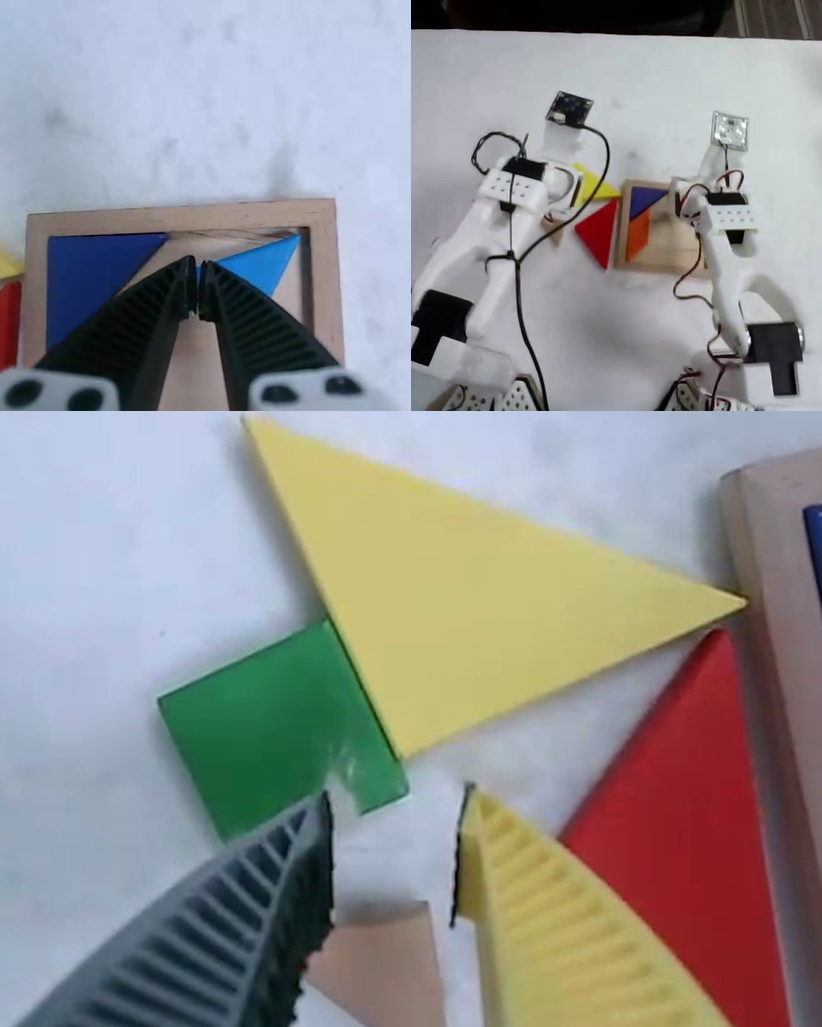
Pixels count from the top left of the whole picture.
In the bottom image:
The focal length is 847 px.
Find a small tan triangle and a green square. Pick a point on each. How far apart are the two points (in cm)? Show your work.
Small tan triangle: at (387, 982), depth ≈ 16.5 cm
Green square: at (279, 728), depth ≈ 15.8 cm
Difference across the image ≈ 5.4 cm
Depth difference = 16.5 - 15.8 = 0.7 cm
Distance = sqrt(difference across the image^2 + depth difference^2) = sqrt(5.4^2 + 0.7^2) = 5.4 cm
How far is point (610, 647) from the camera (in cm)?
15.5
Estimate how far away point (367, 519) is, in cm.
15.6
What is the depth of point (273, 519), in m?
0.16
